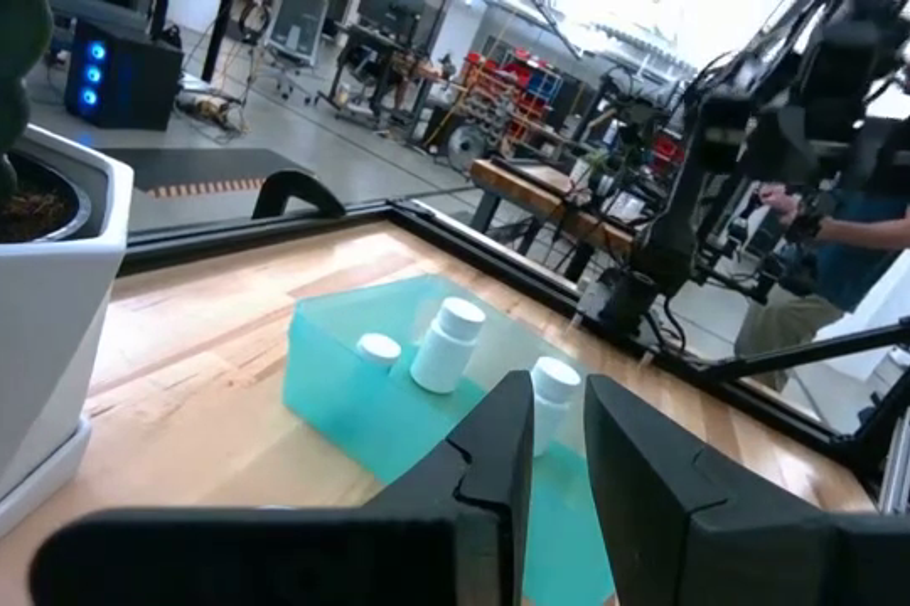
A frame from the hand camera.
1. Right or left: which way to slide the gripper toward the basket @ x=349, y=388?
Left.
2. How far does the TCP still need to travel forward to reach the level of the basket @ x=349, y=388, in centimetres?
Approximately 19.6 cm.
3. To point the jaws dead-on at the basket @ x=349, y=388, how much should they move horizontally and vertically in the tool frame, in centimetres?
Left 10.9 cm; down 10.3 cm.
